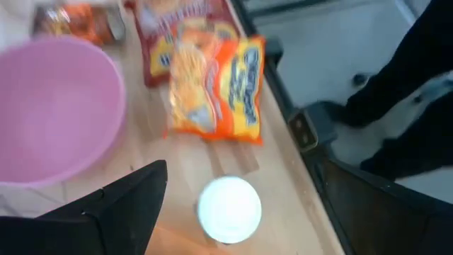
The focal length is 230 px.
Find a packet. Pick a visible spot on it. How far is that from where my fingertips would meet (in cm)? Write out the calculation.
Where the fingertips would meet: at (249, 169), depth ≈ 11.0 cm
Packet: at (217, 64), depth ≈ 27.2 cm
Forward = object depth − fingertip depth = 27.2 − 11.0 = 16.2 cm
Right of the fingertips ≈ -2.2 cm
Down from the fingertips ≈ -9.6 cm
Distance = √(forward² + right² + down²) = √(16.2² + (-2.2)² + (-9.6)²) = 19.0 cm
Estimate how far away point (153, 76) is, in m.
0.299
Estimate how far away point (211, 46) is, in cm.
27.4
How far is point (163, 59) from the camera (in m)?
0.289
